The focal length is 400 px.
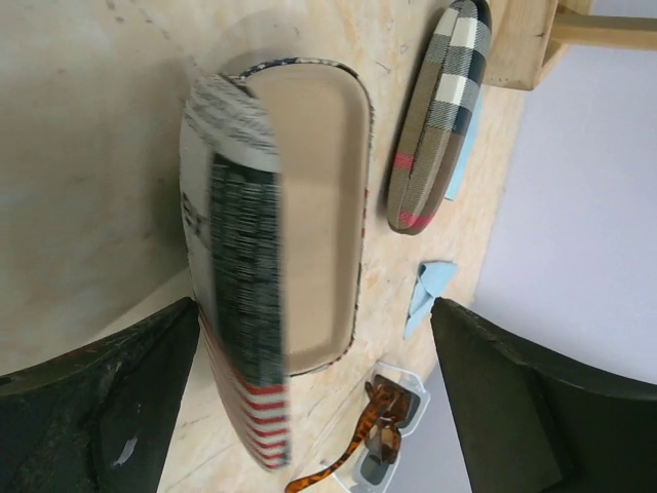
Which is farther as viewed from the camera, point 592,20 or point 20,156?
point 592,20

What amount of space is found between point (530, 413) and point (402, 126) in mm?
232

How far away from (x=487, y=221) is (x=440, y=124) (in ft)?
1.51

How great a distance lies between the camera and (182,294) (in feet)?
0.54

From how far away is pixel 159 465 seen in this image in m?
0.11

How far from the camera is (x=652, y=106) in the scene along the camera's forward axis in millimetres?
502

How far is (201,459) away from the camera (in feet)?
0.72

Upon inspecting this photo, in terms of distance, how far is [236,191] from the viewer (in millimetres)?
82

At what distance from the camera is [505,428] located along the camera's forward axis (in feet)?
0.30

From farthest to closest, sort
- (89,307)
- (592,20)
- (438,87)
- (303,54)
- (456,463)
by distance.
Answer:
(456,463), (592,20), (438,87), (303,54), (89,307)

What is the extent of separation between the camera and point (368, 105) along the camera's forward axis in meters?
0.15

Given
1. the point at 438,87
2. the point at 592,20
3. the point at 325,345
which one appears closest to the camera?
the point at 325,345

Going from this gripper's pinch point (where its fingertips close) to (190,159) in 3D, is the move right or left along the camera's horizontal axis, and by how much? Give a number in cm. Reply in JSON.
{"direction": "left", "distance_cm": 2.9}

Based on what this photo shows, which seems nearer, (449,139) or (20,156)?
(20,156)

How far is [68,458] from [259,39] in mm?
144

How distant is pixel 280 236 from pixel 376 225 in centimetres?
22.2

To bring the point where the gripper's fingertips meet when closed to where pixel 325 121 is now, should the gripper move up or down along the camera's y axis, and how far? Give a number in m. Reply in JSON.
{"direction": "up", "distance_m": 0.070}

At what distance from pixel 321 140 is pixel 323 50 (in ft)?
0.18

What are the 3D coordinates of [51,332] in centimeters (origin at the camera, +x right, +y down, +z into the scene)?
(-8.8, 2.6, 12.6)

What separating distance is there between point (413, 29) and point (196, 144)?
0.21m

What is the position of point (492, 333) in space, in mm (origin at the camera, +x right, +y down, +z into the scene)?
(43, 22, 106)

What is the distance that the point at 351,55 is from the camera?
0.668 ft

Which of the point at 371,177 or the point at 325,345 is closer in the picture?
the point at 325,345

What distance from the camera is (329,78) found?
5.57 inches

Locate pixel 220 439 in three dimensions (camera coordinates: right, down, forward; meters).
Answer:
(-0.062, 0.108, 0.229)

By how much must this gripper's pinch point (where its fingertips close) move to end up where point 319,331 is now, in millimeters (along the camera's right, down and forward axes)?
(-1, 23, 64)

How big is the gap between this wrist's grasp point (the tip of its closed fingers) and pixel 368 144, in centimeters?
6.6
